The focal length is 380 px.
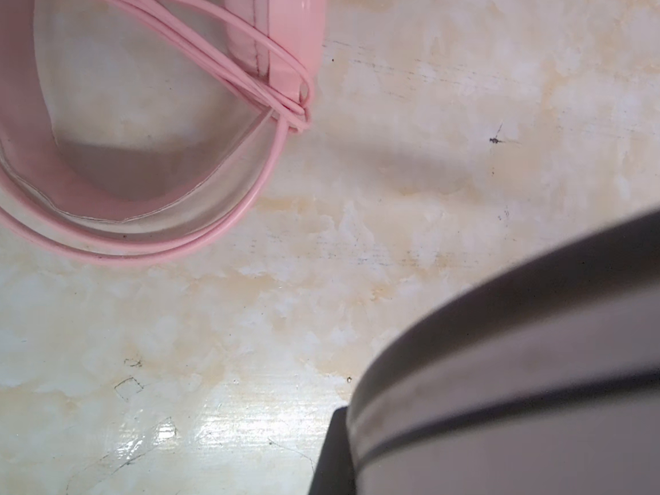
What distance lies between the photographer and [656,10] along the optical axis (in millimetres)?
312

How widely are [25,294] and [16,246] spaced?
2.7 centimetres

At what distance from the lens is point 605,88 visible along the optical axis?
1.015 feet

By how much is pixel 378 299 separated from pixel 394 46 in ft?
0.575

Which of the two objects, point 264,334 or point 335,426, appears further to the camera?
point 264,334

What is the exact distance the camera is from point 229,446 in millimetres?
279

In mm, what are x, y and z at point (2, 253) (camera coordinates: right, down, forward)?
(-186, 2, 239)

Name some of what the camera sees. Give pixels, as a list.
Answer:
- white-and-black headset [641, 390]

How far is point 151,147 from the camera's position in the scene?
24.7 centimetres

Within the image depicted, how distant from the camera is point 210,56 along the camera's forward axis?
17.8 centimetres

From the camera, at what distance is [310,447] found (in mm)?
291

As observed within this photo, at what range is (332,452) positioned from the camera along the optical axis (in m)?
0.082

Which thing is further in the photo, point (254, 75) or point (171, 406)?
point (171, 406)

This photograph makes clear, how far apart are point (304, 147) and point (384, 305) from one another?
123 mm

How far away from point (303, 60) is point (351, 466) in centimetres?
17.0

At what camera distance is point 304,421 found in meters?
0.288

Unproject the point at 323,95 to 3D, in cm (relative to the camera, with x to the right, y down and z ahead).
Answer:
(-0.3, -10.0, 26.3)

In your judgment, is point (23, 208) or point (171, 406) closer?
point (23, 208)
